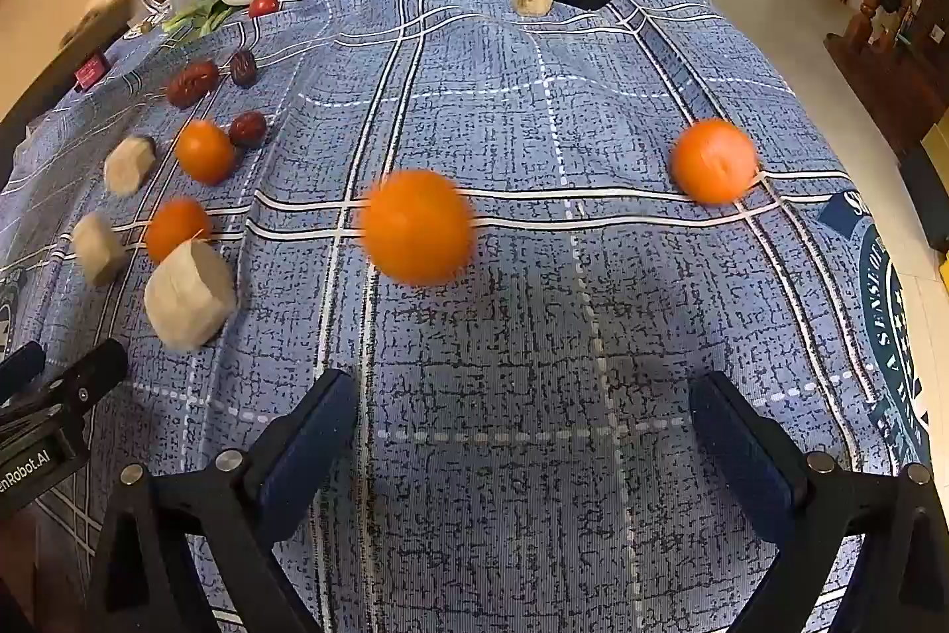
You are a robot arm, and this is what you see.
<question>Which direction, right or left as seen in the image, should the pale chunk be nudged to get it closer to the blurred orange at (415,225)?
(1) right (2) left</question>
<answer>1</answer>
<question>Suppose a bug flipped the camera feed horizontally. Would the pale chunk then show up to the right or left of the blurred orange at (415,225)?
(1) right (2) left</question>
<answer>1</answer>
